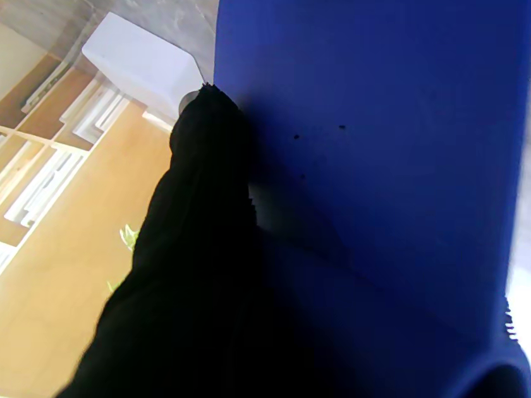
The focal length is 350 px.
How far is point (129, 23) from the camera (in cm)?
20.0
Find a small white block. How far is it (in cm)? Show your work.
Pixel: (140, 73)
Edge pixels: (95, 30), (184, 95)
Size in pixels = sqrt((184 - 95)^2 + (95 - 30)^2) = 110 px
Real size ≈ 6.1 cm
Depth = focal length * real size / size in pixels = 350 * 6.1 / 110 = 19.4 cm
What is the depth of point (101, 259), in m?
0.411
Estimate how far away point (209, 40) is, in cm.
17.2
